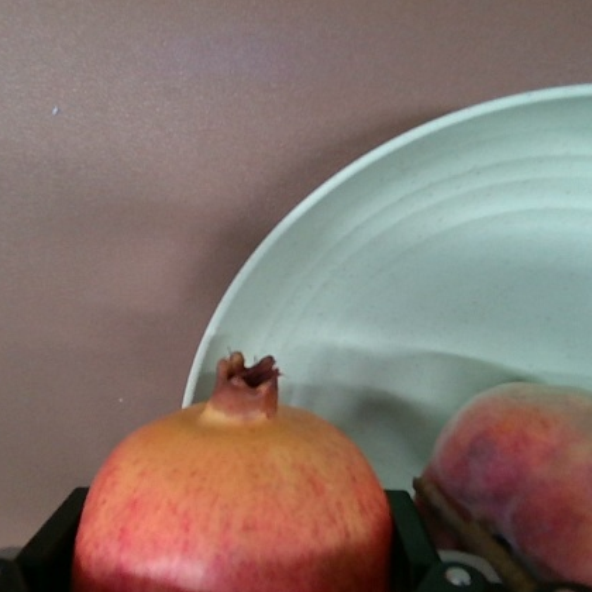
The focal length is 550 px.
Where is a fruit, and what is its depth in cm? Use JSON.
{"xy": [236, 522], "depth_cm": 10.4}
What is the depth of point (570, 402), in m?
0.151
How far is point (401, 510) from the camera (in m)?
0.135
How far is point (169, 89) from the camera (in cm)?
17.0
